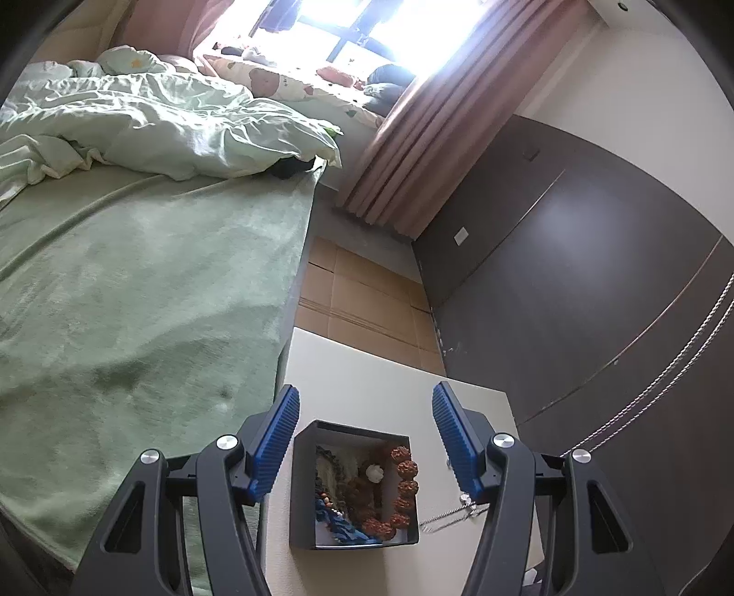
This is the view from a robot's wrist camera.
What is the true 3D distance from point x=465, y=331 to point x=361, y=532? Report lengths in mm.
My estimate is 1096 mm.
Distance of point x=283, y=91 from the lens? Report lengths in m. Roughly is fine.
Estimated at 1.18 m.
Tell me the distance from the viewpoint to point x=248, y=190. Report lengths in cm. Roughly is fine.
It's 52 cm away.
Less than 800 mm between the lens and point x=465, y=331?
Nope.
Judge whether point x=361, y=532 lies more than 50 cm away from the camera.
Nope.
